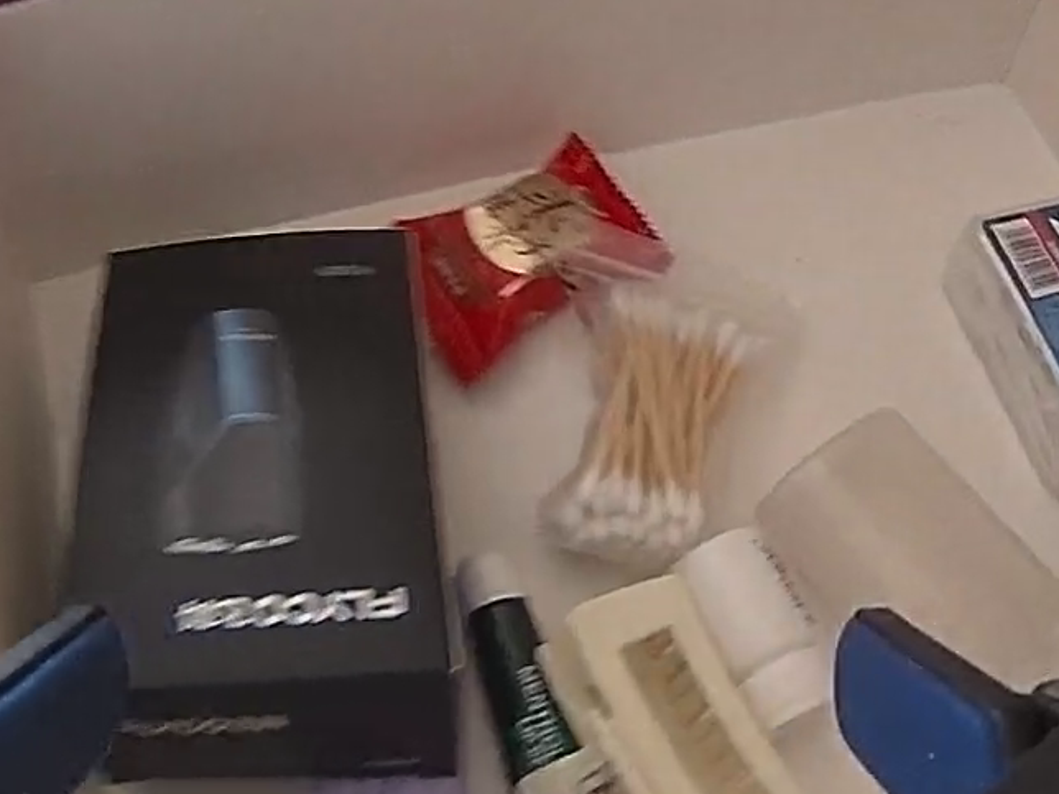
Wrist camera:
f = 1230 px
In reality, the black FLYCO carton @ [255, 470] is eight centimetres wide.
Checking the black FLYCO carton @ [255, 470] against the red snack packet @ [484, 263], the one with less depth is the black FLYCO carton.
